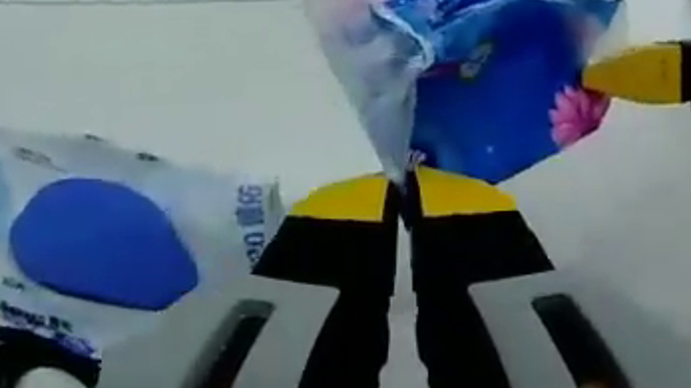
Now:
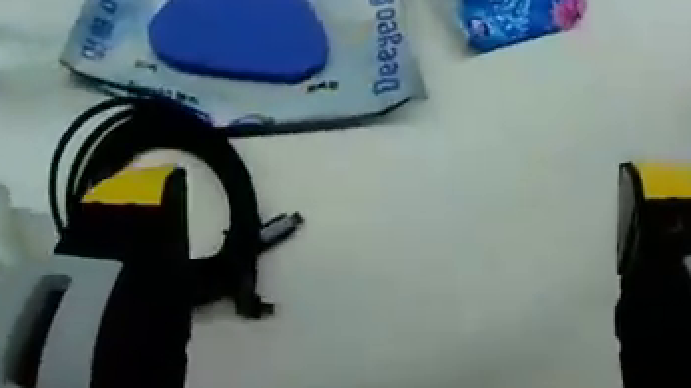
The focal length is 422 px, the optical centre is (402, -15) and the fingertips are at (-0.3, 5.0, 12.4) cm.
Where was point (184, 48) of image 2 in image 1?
[47, 267]
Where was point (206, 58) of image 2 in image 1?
[70, 280]
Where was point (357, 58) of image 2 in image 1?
[226, 289]
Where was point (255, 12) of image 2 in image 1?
[113, 227]
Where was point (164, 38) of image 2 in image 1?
[26, 253]
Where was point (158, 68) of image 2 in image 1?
[25, 288]
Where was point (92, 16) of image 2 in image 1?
out of view
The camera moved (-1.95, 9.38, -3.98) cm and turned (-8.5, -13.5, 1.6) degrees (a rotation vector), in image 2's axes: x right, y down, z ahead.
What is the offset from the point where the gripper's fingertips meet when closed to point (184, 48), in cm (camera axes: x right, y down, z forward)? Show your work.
Same point in image 1: (47, 267)
Lens distortion: too large to triangulate
Estimated depth: about 22.0 cm
Right of the camera: about -12.7 cm
Down from the camera: about 3.7 cm
Offset = (right, down, depth) - fingertips = (-12.7, 3.7, 22.0) - (-0.3, 5.0, 12.4) = (-12.4, -1.3, 9.6) cm
If I closed now, would that point be between the fingertips? no
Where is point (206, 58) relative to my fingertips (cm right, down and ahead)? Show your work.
Same point in image 1: (70, 280)
Lens distortion: too large to triangulate
Estimated depth: about 22.1 cm
Right of the camera: about -11.3 cm
Down from the camera: about 4.2 cm
Offset = (right, down, depth) - fingertips = (-11.3, 4.2, 22.1) - (-0.3, 5.0, 12.4) = (-11.0, -0.8, 9.7) cm
If I closed now, would that point be between the fingertips? no
